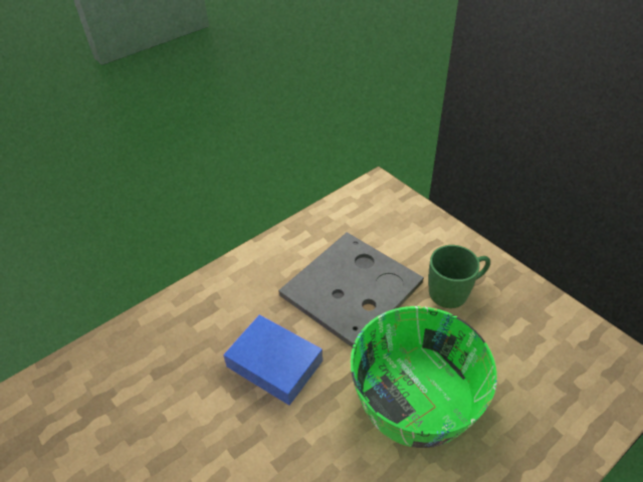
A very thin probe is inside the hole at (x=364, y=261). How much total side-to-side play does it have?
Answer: 0.038 m
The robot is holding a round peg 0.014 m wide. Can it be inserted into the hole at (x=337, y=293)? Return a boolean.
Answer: true
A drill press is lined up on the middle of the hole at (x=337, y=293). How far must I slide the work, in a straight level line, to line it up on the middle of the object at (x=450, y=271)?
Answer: 0.204 m
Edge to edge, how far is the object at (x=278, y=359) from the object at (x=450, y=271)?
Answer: 0.229 m
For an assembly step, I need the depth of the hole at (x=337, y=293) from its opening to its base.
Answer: 0.011 m
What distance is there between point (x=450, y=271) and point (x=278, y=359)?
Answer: 0.365 m
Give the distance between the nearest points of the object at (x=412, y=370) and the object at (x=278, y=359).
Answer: 0.064 m
